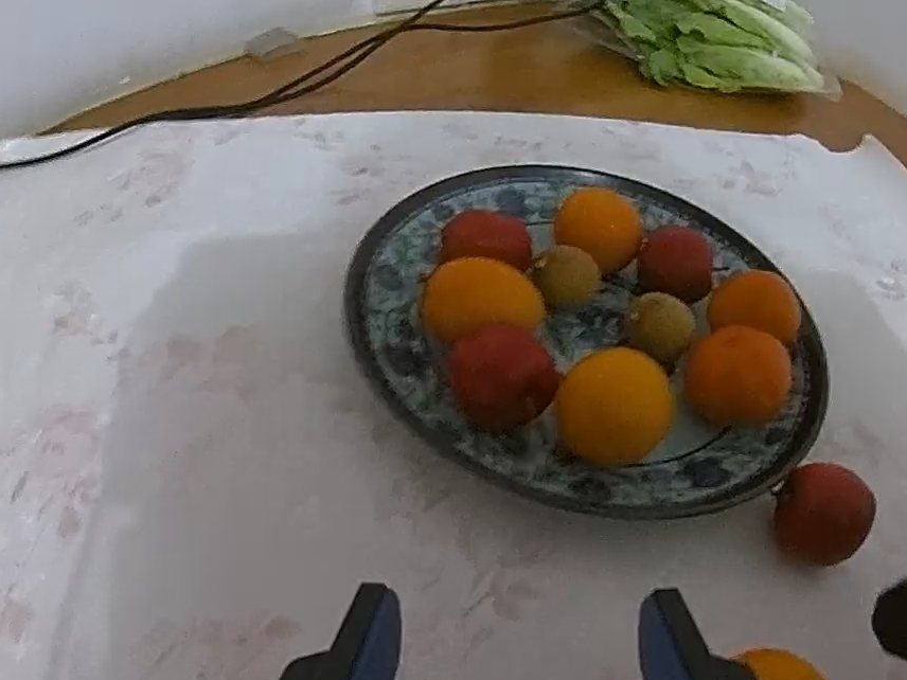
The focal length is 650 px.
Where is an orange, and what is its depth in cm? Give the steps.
Position in the image: (739, 374)
Edge pixels: (738, 324), (738, 425)
Apparent size = 425 - 324 = 101 px
Real size: about 3.3 cm
Depth = focal length * real size / apparent size = 650 * 3.3 / 101 = 21.2 cm
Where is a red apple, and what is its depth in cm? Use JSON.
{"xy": [827, 513], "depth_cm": 17.6}
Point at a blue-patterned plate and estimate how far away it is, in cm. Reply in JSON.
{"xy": [703, 469], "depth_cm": 19.8}
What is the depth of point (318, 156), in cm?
29.9
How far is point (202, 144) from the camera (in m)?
0.297
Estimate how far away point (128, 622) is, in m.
0.149
